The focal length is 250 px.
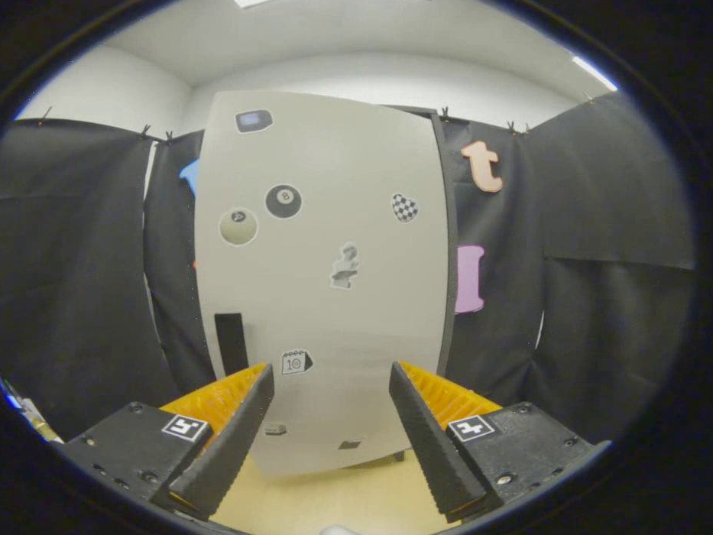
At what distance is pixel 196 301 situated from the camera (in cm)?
86.4

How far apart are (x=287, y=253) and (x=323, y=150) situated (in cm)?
16.6

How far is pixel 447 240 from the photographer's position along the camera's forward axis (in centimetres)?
39.4

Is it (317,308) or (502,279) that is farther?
(502,279)

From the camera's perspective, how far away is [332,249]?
31.5cm

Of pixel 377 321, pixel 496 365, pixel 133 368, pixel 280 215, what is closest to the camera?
pixel 280 215

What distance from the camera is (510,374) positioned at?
1.003 m

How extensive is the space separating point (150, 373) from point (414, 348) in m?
1.104

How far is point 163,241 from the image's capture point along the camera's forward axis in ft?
2.807

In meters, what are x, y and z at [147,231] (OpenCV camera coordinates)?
(-0.938, -0.202, 0.839)

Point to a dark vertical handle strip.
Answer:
[229,343]

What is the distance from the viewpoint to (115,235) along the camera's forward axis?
65.4 centimetres

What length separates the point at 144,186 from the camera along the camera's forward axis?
793 millimetres

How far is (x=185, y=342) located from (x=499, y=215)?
1489 mm

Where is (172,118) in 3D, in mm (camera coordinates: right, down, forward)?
(-1042, -1049, 910)

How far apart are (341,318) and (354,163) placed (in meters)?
0.244

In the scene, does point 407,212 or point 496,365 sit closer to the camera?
point 407,212

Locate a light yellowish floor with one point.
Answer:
(327, 496)

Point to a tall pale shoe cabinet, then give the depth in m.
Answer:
(327,298), 0.316 m

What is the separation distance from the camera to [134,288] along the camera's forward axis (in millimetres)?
738
